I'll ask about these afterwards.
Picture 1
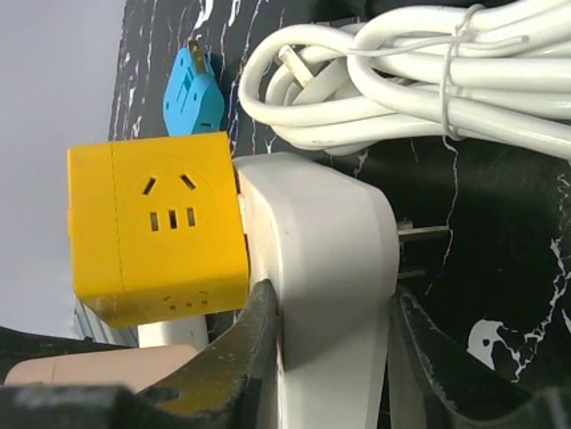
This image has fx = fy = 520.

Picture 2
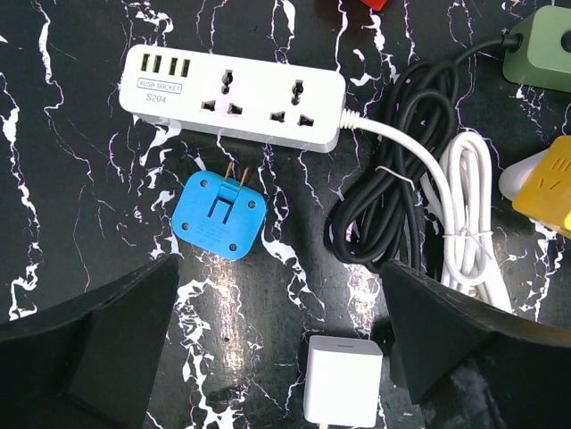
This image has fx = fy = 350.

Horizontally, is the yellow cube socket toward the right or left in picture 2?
Right

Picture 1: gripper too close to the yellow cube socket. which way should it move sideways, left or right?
Right

